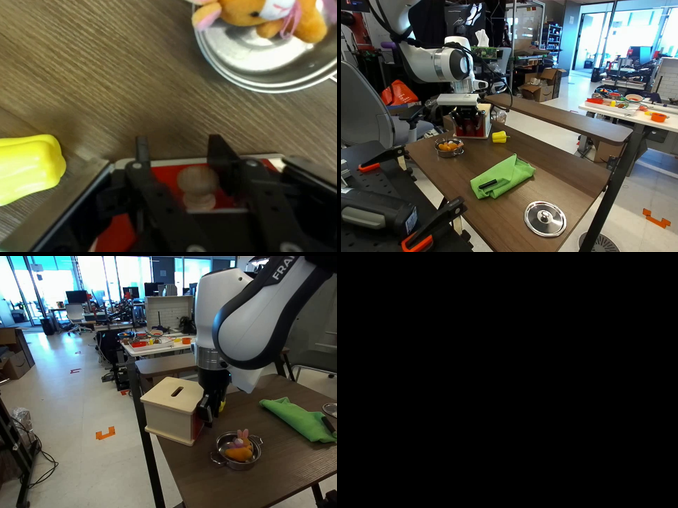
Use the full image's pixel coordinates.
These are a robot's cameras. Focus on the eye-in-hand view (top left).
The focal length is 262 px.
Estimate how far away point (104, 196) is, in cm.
11.3
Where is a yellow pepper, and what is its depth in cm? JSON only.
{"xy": [17, 170], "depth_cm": 18.4}
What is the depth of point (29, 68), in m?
0.199
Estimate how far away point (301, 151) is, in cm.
20.2
